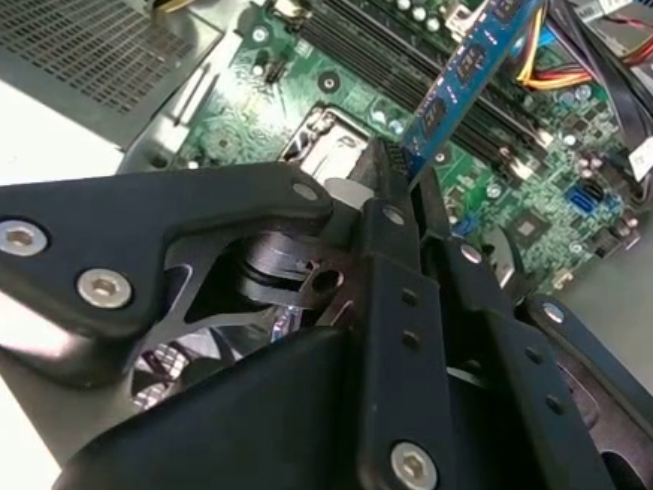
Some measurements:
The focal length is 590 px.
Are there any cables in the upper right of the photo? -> Yes, there are.
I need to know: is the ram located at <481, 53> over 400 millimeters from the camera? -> No
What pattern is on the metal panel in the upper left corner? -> It has a grid of small holes punched through it.
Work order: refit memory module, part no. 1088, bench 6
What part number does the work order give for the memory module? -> Part no. 1088
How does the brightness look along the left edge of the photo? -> Parts of the left edge are so bright that they look washed out to white.
